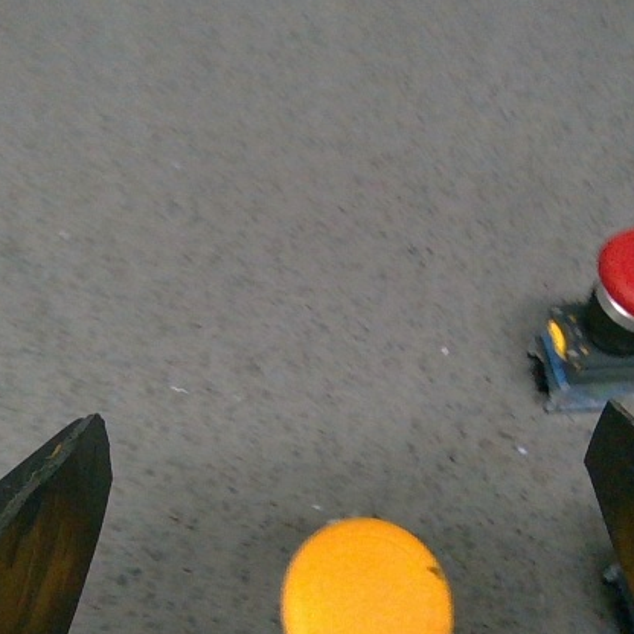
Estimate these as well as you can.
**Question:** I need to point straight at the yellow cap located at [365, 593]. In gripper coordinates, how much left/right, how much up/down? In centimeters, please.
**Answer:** 0.9 centimeters right, 5.3 centimeters down.

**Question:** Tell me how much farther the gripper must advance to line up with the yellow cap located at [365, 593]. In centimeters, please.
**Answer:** About 0.6 centimeters.

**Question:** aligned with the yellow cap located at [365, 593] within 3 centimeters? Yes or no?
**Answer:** No.

